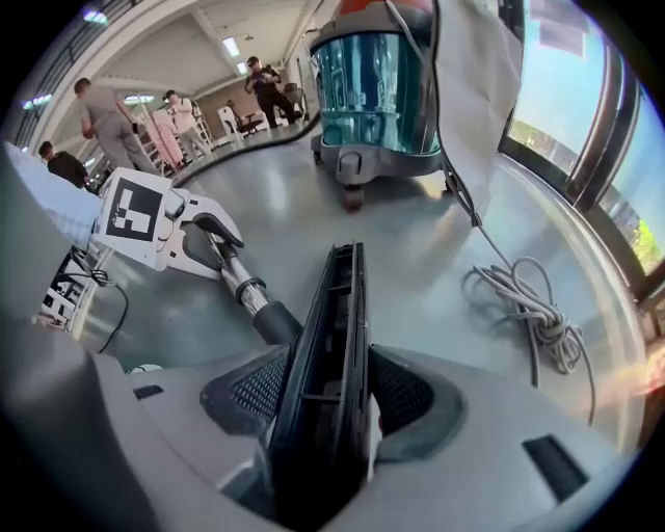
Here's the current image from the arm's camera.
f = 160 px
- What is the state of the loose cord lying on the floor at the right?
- Bundled in loops
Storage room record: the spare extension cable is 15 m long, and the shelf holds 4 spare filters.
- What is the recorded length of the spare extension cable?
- 15 m
- please estimate depth for the point @ (338,311)
(in metres) Answer in a sentence.
- The distance between the camera and the point @ (338,311) comes out to 0.124 metres.
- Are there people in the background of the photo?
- Yes, several people can be seen in the background.
- Which sits further from the lens, the surface at (397,147) or the surface at (433,188)? Answer in a sentence.
- Between the surface at (433,188) and the surface at (397,147), the greater distance from the camera belongs to the surface at (433,188).
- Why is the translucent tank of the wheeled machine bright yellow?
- The translucent tank is not yellow; it is blue-green.
